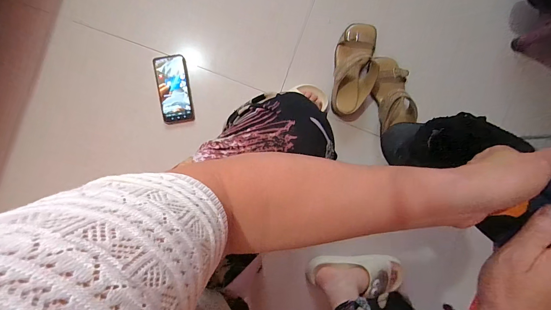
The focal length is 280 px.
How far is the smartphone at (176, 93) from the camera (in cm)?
71.7
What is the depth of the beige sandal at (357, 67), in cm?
69.9
